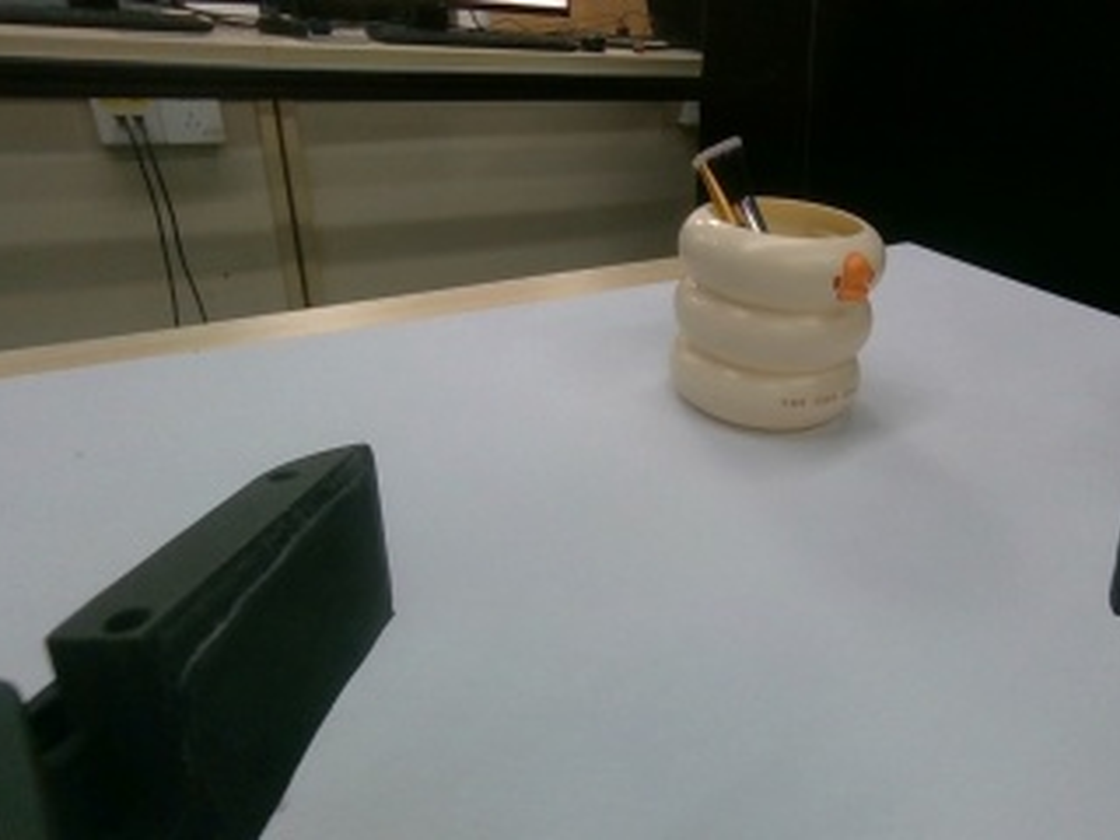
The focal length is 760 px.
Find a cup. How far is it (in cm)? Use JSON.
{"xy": [771, 288], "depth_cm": 34.2}
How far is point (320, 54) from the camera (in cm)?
102.8
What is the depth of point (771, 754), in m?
0.217
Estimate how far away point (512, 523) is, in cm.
29.9
